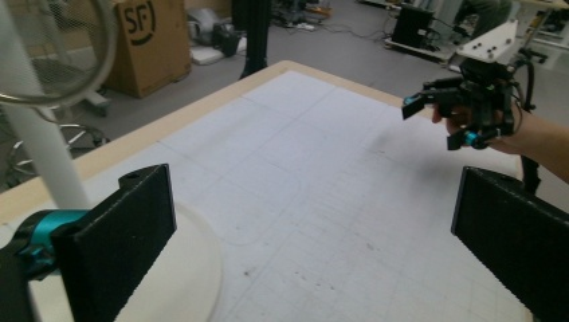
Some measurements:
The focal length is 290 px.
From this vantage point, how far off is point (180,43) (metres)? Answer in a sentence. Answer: In camera coordinates, point (180,43) has a depth of 2.0 meters.
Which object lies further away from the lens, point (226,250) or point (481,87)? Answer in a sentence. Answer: Of point (226,250) and point (481,87), the camera is farther from point (481,87).
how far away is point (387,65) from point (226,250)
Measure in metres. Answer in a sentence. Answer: The segment joining point (226,250) and point (387,65) has a length of 2.9 meters.
